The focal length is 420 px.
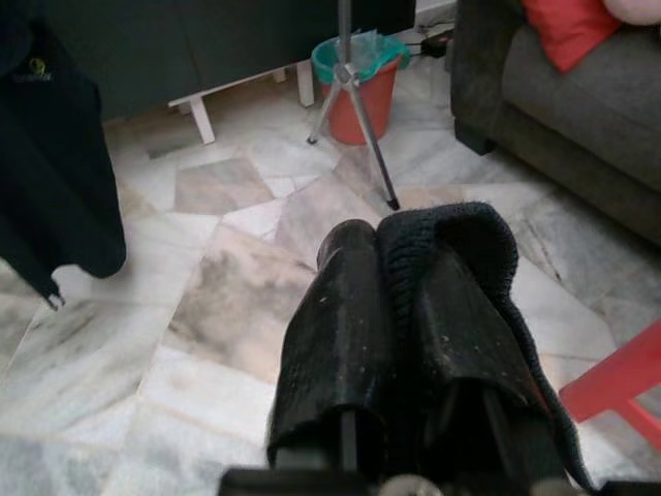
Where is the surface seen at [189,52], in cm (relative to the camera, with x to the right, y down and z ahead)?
(-36.2, -48.0, 104.6)

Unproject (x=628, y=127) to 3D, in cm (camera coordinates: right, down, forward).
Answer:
(53.8, -20.9, 75.7)

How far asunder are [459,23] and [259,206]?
0.675 meters

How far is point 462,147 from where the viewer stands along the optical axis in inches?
48.02

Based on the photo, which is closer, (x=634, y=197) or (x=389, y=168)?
(x=634, y=197)

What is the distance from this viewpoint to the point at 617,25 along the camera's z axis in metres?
0.750

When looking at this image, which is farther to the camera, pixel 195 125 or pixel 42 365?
pixel 195 125

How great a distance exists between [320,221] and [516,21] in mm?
615

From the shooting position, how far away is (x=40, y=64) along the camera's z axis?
66.6cm

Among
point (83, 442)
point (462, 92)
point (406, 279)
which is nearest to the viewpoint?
point (406, 279)

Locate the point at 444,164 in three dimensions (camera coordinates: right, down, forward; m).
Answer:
(0.314, -0.218, 1.170)

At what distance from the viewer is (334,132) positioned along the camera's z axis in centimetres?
125.7

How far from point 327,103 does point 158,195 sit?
0.529 metres

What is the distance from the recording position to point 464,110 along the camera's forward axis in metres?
1.147

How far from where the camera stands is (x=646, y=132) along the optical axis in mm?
736

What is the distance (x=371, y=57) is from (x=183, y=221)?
67.6cm

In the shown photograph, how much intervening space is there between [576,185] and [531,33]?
1.123 ft

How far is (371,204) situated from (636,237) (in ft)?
2.032

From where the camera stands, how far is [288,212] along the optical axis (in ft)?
3.544

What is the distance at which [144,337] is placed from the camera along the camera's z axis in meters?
0.867

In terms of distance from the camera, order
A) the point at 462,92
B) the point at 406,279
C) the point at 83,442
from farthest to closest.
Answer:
1. the point at 462,92
2. the point at 83,442
3. the point at 406,279

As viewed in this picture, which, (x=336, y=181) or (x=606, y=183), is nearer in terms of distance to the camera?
(x=606, y=183)

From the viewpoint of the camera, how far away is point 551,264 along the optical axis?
923 mm
